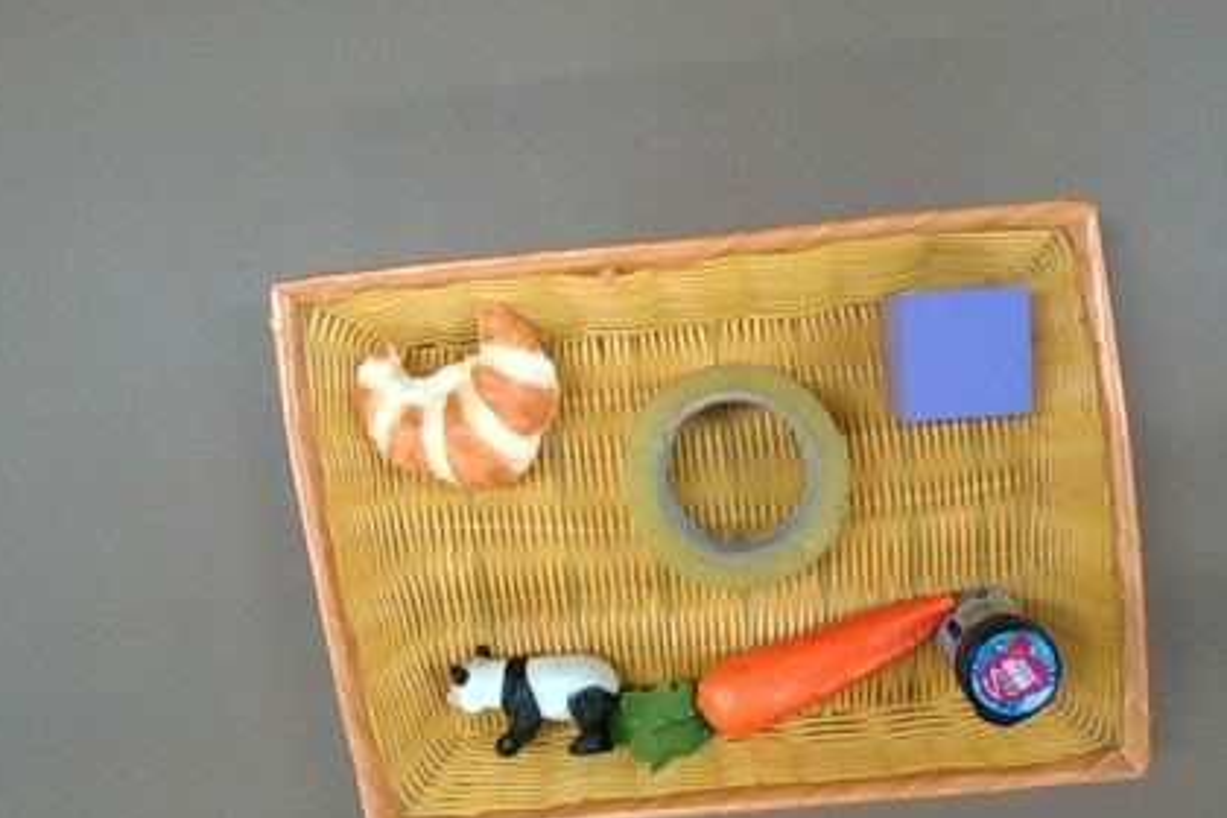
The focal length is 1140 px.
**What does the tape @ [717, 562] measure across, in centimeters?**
11.3 cm wide.

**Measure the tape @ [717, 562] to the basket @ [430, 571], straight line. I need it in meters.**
Approximately 0.157 m.

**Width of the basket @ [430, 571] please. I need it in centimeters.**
That'd be about 28.0 cm.

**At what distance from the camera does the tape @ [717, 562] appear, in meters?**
I'd say 0.579 m.

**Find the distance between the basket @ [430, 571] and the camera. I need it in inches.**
24.0 in, roughly.

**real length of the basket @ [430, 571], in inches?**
Estimated 15.7 in.

